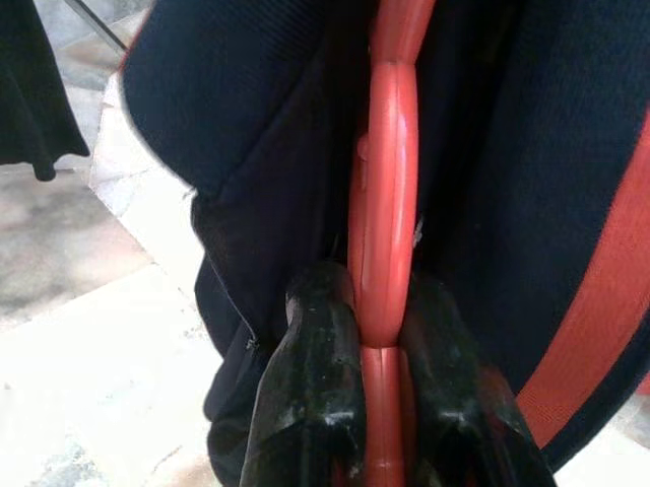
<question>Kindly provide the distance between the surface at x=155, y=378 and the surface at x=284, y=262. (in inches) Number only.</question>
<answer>30.1</answer>
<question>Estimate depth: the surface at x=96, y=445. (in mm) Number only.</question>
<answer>696</answer>
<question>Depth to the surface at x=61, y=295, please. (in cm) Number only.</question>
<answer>80.0</answer>
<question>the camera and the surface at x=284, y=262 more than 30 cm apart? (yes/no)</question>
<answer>no</answer>
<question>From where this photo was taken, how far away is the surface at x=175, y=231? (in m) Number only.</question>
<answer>0.896</answer>
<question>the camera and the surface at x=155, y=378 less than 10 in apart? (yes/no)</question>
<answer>no</answer>
